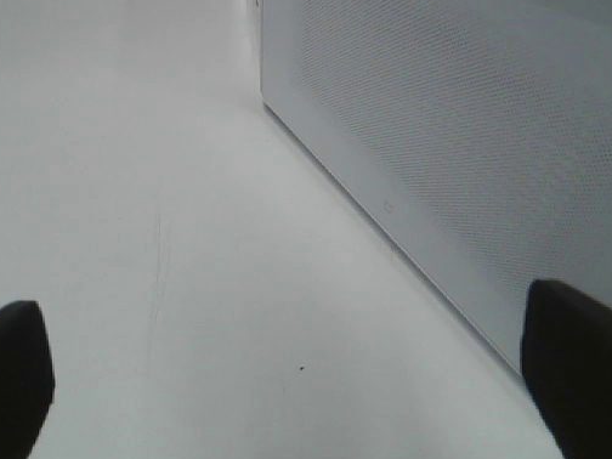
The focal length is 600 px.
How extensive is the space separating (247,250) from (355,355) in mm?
109

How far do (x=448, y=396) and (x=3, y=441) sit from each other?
0.316 m

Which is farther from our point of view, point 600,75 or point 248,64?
point 248,64

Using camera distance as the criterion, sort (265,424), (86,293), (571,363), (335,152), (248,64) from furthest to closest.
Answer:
(248,64), (335,152), (86,293), (265,424), (571,363)

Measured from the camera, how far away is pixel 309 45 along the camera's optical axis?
430 millimetres

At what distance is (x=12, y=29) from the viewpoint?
1.963 feet

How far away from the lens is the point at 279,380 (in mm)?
380

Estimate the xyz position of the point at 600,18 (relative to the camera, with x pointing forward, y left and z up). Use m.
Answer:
(0.236, -0.116, 0.083)

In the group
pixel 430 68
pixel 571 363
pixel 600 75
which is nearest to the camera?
pixel 571 363

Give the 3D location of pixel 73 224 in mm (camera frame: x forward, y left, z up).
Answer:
(448, 175, 4)

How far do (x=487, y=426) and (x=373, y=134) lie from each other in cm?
19.5

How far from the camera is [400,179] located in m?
0.407

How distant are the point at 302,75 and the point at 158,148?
14.0 centimetres

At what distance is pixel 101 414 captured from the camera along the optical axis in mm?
362

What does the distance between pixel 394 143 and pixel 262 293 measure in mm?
136

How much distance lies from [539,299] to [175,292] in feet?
1.081

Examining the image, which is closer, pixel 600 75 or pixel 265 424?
pixel 600 75

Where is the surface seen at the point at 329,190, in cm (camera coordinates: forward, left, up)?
(48.1, -1.9, 3.2)

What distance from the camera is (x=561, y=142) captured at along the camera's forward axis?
278 mm

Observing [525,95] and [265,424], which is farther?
[265,424]

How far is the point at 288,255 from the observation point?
439 mm

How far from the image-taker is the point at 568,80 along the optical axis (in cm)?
26.1

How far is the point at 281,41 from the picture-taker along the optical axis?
46.2 centimetres
